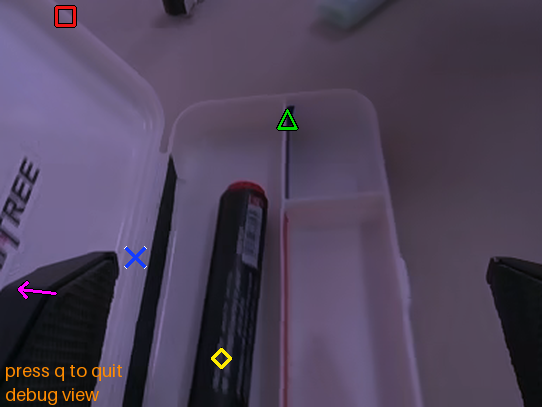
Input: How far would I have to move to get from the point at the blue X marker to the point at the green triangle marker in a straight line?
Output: 9.0 centimeters
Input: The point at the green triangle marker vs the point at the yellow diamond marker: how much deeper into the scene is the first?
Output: 8.1 centimeters
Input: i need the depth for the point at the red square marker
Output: 21.4 centimeters
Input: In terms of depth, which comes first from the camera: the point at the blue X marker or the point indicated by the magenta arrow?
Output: the point indicated by the magenta arrow
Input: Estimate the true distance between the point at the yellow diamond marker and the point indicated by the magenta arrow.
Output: 9.1 centimeters
